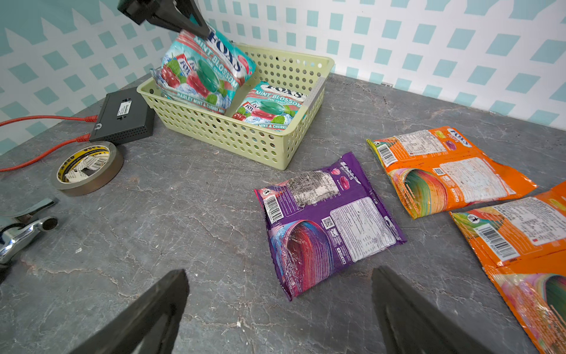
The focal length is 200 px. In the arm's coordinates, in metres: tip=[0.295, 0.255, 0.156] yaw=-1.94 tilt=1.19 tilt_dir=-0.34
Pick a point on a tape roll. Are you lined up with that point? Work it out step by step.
Tape roll: pixel (103, 149)
Spot straight below the gripper: (288, 324)
Gap right in the picture: about -0.330 m
Gap up in the picture: about 0.236 m
Picture right, in the arm's axes = (cos(yaw), sin(yaw)) = (cos(-1.94), sin(-1.94)) = (-0.361, -0.933)
Picture up, in the arm's axes = (-sin(yaw), cos(yaw)) = (0.933, -0.361)
Move = gap right * picture right + gap up * picture up = -0.330 * (-0.361, -0.933) + 0.236 * (0.933, -0.361) = (0.339, 0.223) m
New position = tip + move = (0.295, 0.255) + (0.339, 0.223) = (0.634, 0.478) m
Distance to move = sqrt(0.339^2 + 0.223^2) = 0.406 m
Lined up (within 0.02 m)? 0.406 >= 0.02, so no
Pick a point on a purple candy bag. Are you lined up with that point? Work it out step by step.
Purple candy bag: pixel (331, 224)
Spot straight below the gripper: (288, 324)
Gap right in the picture: about 0.054 m
Gap up in the picture: about 0.090 m
Picture right, in the arm's axes = (cos(yaw), sin(yaw)) = (cos(-1.94), sin(-1.94)) = (-0.361, -0.933)
Picture up, in the arm's axes = (-sin(yaw), cos(yaw)) = (0.933, -0.361)
Move = gap right * picture right + gap up * picture up = 0.054 * (-0.361, -0.933) + 0.090 * (0.933, -0.361) = (0.064, -0.083) m
New position = tip + move = (0.295, 0.255) + (0.064, -0.083) = (0.359, 0.172) m
Distance to move = sqrt(0.064^2 + (-0.083)^2) = 0.105 m
Lined up (within 0.02 m)? 0.105 >= 0.02, so no
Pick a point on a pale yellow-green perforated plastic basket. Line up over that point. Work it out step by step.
Pale yellow-green perforated plastic basket: pixel (297, 71)
Spot straight below the gripper: (288, 324)
Gap right in the picture: about 0.029 m
Gap up in the picture: about 0.397 m
Picture right, in the arm's axes = (cos(yaw), sin(yaw)) = (cos(-1.94), sin(-1.94)) = (-0.361, -0.933)
Picture up, in the arm's axes = (-sin(yaw), cos(yaw)) = (0.933, -0.361)
Move = gap right * picture right + gap up * picture up = 0.029 * (-0.361, -0.933) + 0.397 * (0.933, -0.361) = (0.360, -0.170) m
New position = tip + move = (0.295, 0.255) + (0.360, -0.170) = (0.655, 0.085) m
Distance to move = sqrt(0.360^2 + (-0.170)^2) = 0.398 m
Lined up before moving (within 0.02 m)? 0.398 >= 0.02, so no
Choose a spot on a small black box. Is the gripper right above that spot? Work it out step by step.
Small black box: pixel (124, 123)
Spot straight below the gripper: (288, 324)
Gap right in the picture: about -0.314 m
Gap up in the picture: about 0.293 m
Picture right, in the arm's axes = (cos(yaw), sin(yaw)) = (cos(-1.94), sin(-1.94)) = (-0.361, -0.933)
Picture up, in the arm's axes = (-sin(yaw), cos(yaw)) = (0.933, -0.361)
Move = gap right * picture right + gap up * picture up = -0.314 * (-0.361, -0.933) + 0.293 * (0.933, -0.361) = (0.387, 0.187) m
New position = tip + move = (0.295, 0.255) + (0.387, 0.187) = (0.682, 0.442) m
Distance to move = sqrt(0.387^2 + 0.187^2) = 0.430 m
Lined up (within 0.02 m)? 0.430 >= 0.02, so no
